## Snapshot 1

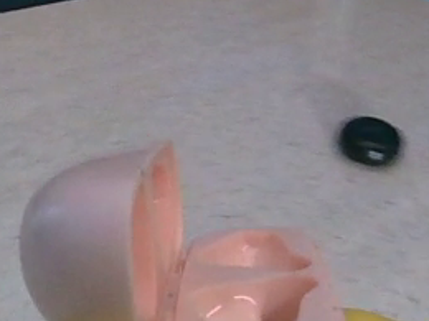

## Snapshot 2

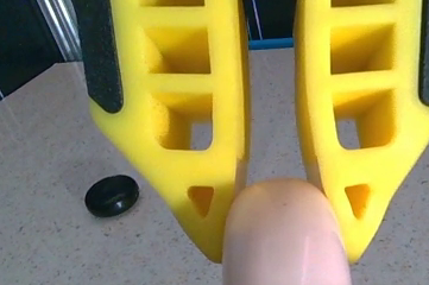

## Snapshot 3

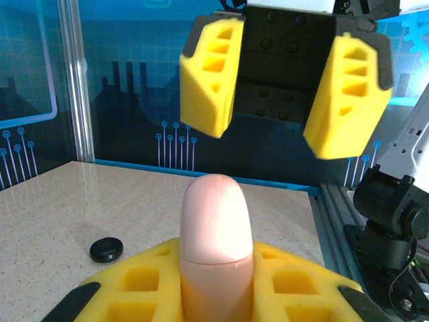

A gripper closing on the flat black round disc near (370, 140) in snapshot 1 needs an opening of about 5 cm.
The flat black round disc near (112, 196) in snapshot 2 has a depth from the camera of 42 cm.
